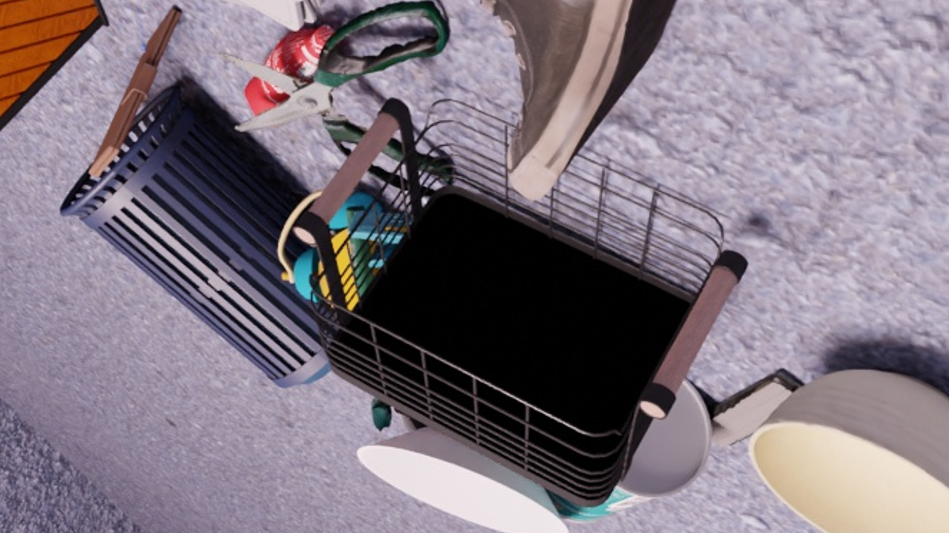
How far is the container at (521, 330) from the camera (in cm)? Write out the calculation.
Endpoints: (303, 212), (676, 399)
Actual size ≈ 25.6 cm
Size in pixels = √((676 - 303)² + (399 - 212)²) = 417 px
Focal length ≈ 1320 px
Distance = focal length · actual size / size in pixels = 1320 · 25.6 / 417 = 81.0 cm
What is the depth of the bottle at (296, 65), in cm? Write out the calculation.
Endpoints: (321, 23), (255, 114)
Actual size ≈ 7.6 cm
Size in pixels = √((321 - 255)² + (114 - 23)²) = 112 px
Distance = focal length · actual size / size in pixels = 1320 · 7.6 / 112 = 89.6 cm
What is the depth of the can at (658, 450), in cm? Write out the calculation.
Endpoints: (566, 518), (704, 399)
Actual size ≈ 14.0 cm
Size in pixels = √((704 - 566)² + (518 - 399)²) = 182 px
Distance = focal length · actual size / size in pixels = 1320 · 14.0 / 182 = 101.5 cm
